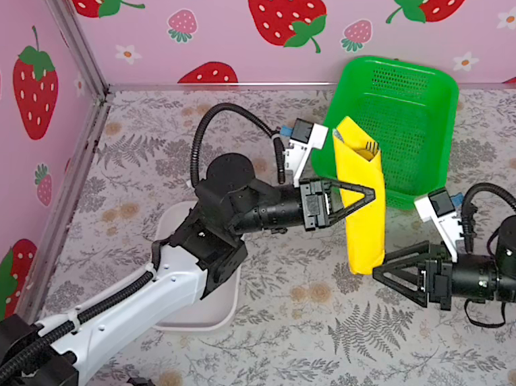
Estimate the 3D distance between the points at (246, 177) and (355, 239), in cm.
18.5
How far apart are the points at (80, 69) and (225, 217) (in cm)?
79.6
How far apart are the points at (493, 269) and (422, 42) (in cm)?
68.2
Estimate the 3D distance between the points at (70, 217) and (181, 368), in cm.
40.8
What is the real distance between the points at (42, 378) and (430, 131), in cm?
93.2
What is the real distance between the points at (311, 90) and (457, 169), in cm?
40.4
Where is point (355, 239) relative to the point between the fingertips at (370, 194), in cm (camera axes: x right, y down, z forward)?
-2.1, 6.0, -0.8
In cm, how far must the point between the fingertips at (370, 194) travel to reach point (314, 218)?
9.9
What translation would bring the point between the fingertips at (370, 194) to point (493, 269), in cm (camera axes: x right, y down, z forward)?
15.0, 9.0, -4.9
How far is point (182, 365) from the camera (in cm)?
83.2
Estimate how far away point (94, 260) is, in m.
0.949
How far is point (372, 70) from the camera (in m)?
1.189
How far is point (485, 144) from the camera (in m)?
1.137
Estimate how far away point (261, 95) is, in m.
1.229
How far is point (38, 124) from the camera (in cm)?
101.2
